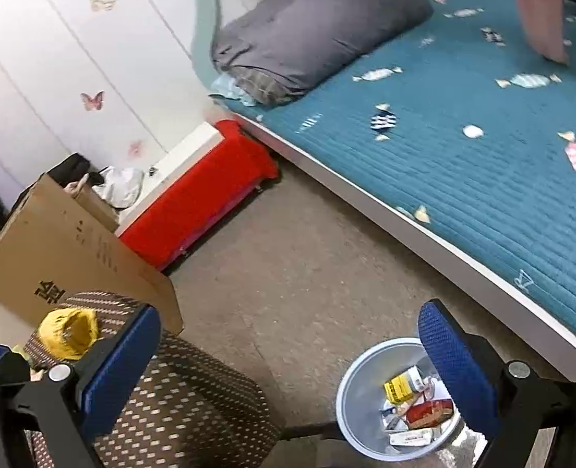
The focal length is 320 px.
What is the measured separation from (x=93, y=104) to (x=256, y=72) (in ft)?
2.993

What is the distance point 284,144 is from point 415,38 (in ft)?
2.143

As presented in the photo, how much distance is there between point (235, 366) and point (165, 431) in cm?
92.6

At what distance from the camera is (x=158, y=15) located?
121.4cm

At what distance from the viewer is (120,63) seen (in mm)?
1261

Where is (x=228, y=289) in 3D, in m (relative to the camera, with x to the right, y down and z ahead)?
(-0.245, 0.233, 1.311)

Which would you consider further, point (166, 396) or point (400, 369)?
point (400, 369)

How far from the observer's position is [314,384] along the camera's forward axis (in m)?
0.886

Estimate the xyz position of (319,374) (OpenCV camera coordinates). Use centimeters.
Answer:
(9.2, 42.1, 89.7)

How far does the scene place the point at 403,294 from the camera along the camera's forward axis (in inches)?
35.91

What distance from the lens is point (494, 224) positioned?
17.21 inches

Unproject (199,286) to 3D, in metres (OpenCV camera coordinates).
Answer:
(-0.400, 0.242, 1.412)

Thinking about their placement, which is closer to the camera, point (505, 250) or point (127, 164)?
point (505, 250)

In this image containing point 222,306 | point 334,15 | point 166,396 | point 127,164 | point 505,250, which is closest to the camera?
point 166,396

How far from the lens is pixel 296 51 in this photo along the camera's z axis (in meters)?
0.984

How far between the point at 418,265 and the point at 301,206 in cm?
61.2

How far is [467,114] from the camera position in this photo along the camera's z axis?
2.011ft

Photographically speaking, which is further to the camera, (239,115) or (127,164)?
(127,164)

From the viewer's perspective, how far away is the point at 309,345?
977 millimetres

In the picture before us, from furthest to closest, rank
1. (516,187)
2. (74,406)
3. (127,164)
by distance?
(127,164) > (516,187) > (74,406)

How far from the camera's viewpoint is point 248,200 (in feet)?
5.338

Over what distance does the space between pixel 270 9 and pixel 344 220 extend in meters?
1.036

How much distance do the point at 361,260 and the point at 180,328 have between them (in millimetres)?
802
